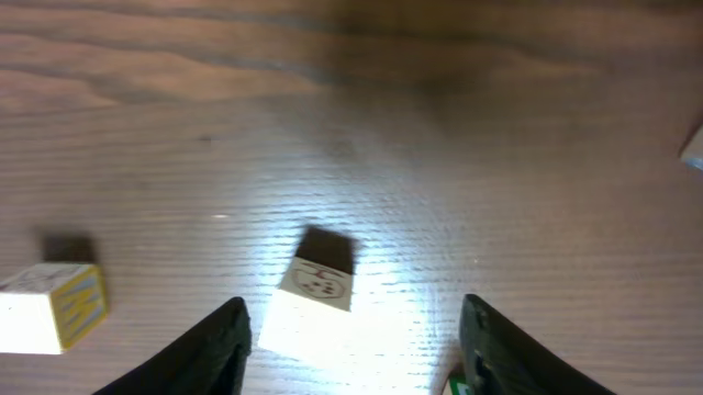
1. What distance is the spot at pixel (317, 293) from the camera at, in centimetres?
around 14.3 centimetres
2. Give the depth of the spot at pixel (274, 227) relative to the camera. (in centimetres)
around 16.2 centimetres
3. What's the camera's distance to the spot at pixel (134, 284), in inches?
around 6.9 inches
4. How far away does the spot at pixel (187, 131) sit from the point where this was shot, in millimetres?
around 153 millimetres
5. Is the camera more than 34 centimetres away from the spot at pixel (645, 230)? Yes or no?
no
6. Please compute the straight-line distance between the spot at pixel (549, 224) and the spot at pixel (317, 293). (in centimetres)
around 10.3 centimetres
